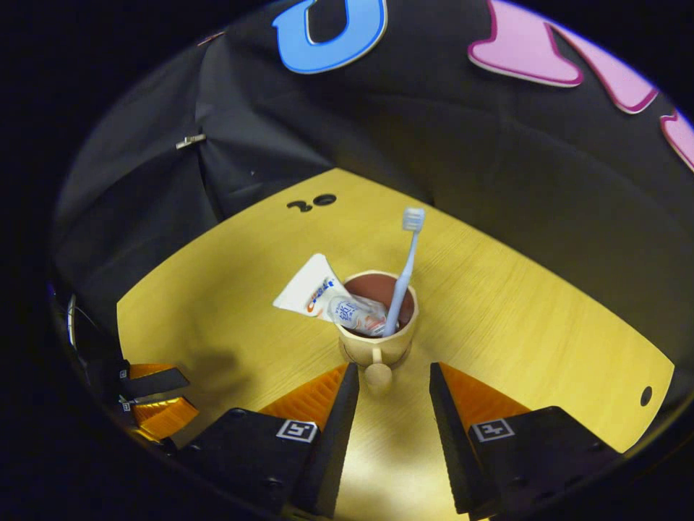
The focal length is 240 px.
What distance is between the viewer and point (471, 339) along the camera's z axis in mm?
247

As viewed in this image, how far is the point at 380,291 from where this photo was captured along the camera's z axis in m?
0.220

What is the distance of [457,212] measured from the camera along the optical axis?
1.265ft

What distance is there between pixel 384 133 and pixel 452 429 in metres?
0.438

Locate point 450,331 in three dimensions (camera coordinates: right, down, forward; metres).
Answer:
(0.128, 0.104, 0.261)

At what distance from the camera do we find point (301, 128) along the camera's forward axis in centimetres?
50.5

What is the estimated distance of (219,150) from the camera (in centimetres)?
65.3

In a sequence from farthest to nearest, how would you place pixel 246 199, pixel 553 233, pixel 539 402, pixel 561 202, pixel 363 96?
pixel 246 199 → pixel 363 96 → pixel 553 233 → pixel 561 202 → pixel 539 402

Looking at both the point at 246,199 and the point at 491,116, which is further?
the point at 246,199

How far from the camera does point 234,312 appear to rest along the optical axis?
0.329m

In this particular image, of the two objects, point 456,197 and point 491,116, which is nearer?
point 491,116

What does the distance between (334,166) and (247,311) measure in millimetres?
493

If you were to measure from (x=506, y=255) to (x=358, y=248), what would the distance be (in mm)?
263

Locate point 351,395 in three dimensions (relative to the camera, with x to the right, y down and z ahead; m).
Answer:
(-0.001, 0.084, 0.109)

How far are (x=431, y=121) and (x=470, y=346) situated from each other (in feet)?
1.151

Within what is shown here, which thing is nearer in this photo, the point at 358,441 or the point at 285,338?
the point at 358,441

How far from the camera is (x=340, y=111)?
0.365 metres

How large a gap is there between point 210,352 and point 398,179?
497 mm

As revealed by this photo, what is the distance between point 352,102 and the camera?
32.3 centimetres

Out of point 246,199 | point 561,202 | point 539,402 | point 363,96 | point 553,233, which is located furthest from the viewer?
point 246,199

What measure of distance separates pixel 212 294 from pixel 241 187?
0.576 metres

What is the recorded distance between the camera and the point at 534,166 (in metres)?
0.189

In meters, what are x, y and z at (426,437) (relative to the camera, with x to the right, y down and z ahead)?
(0.072, 0.214, 0.167)
